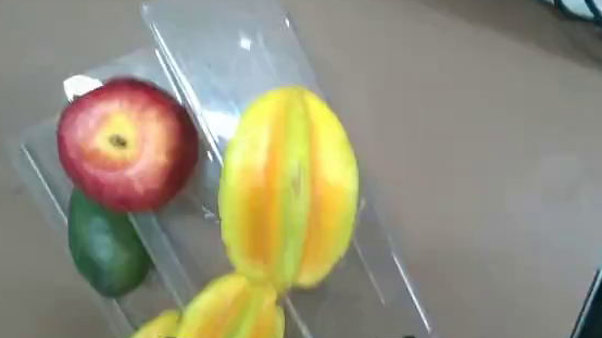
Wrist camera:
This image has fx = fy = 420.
The physical length of the green avocado @ (107, 242) comes to roughly 9 centimeters.
Between the green avocado @ (107, 242) and the red apple @ (126, 144), the object deeper in the scene is the green avocado.
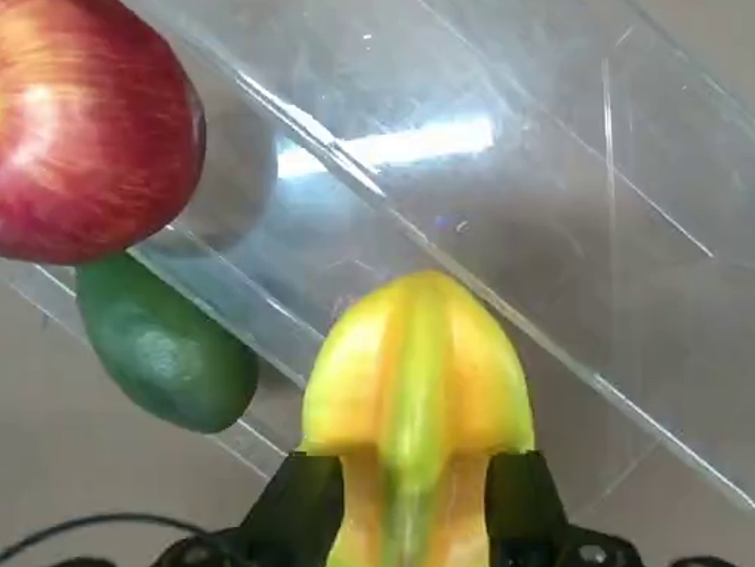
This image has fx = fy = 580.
Between the yellow star fruit @ (416, 396) and the green avocado @ (165, 350), the object deeper in the scene is the green avocado.
